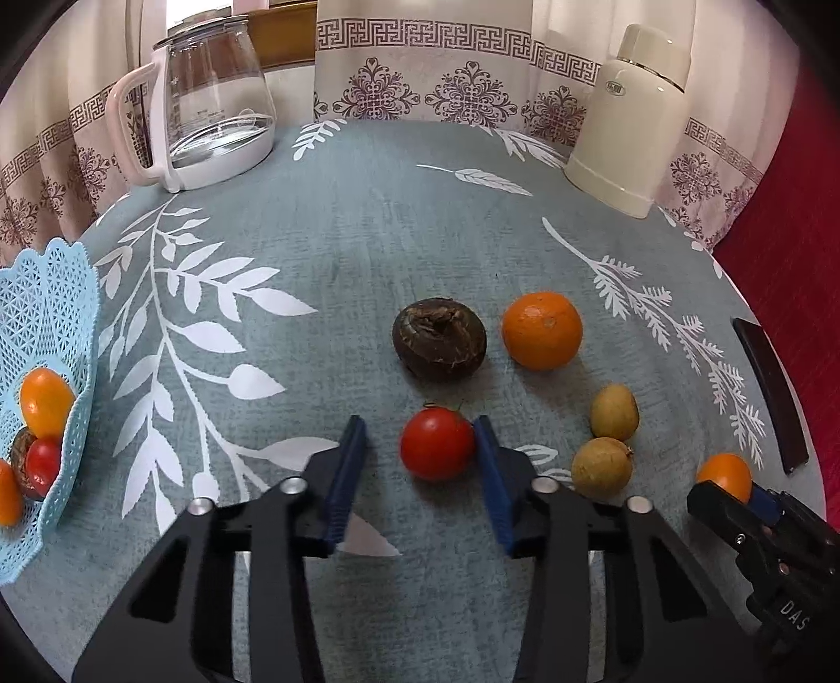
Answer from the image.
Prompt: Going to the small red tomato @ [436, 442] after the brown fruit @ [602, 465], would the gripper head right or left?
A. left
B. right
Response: A

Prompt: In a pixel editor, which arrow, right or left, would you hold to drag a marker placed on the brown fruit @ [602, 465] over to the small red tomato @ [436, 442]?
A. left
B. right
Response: A

